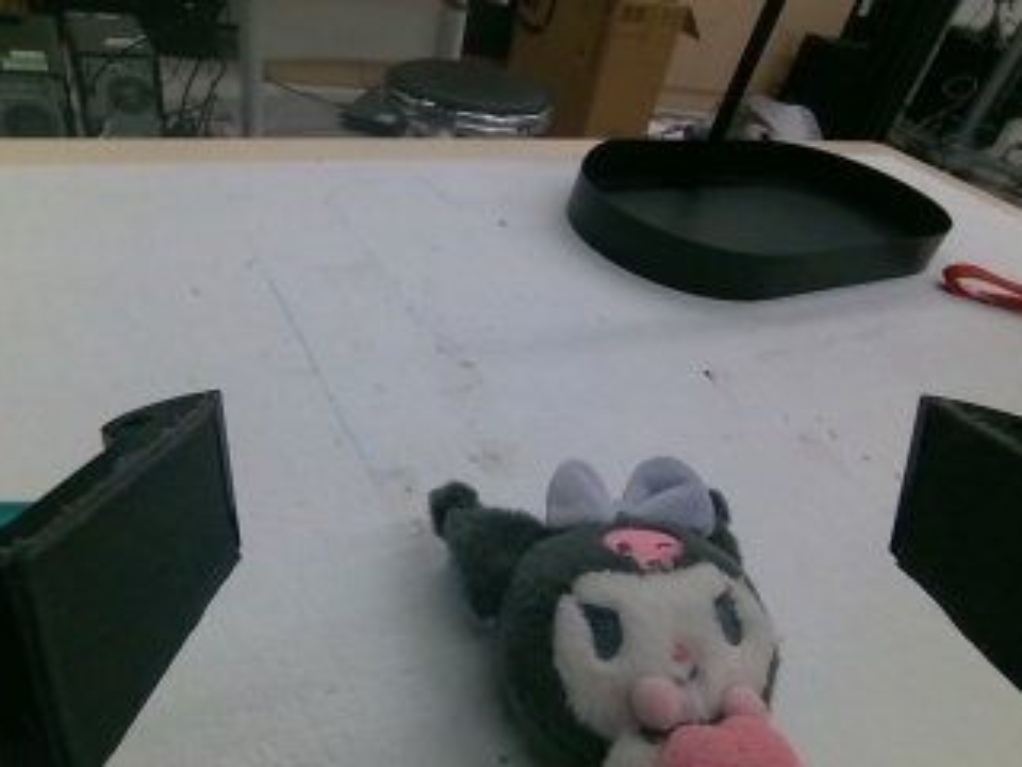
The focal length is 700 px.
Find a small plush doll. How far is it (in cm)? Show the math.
Pixel: (611, 586)
Edges: (498, 647), (759, 599)
Size in pixels = √((759 − 498)² + (647 − 599)²) = 265 px
Actual size ≈ 6.2 cm
Depth = focal length × actual size / size in pixels = 700 × 6.2 / 265 = 16.4 cm
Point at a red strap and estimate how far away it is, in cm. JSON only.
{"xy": [972, 279], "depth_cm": 46.5}
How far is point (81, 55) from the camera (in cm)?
135.7
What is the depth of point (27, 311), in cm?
26.7
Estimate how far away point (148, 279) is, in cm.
29.9
